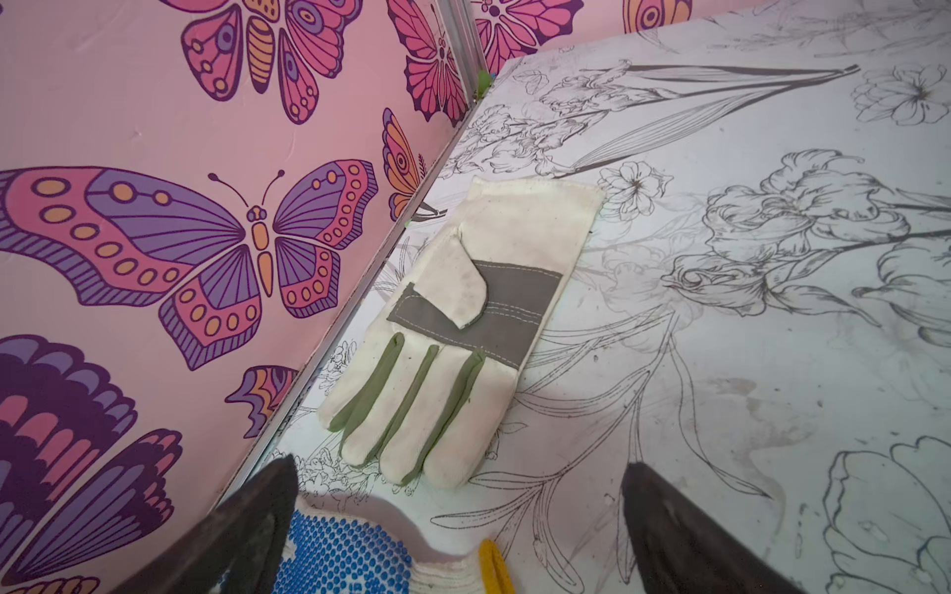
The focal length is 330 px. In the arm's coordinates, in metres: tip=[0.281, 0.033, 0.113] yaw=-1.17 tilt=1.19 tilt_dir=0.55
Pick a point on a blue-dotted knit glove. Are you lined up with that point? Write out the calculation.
Blue-dotted knit glove: pixel (344, 555)
Where the gripper would land, going straight down: (528, 528)
Error right in the picture ≈ -0.095 m
Error up in the picture ≈ -0.010 m
Picture right, in the arm's axes = (cos(yaw), sin(yaw)) = (cos(-1.17), sin(-1.17)) = (0.390, -0.921)
Picture up, in the arm's axes = (-sin(yaw), cos(yaw)) = (0.921, 0.390)
Move = error right × picture right + error up × picture up = -0.095 × (0.390, -0.921) + (-0.010) × (0.921, 0.390) = (-0.046, 0.084) m
New position = tip + move = (0.281, 0.033) + (-0.046, 0.084) = (0.235, 0.117) m
Distance to move = √((-0.046)² + 0.084²) = 0.096 m
Lined up (within 0.02 m)? 0.096 ≥ 0.02, so no
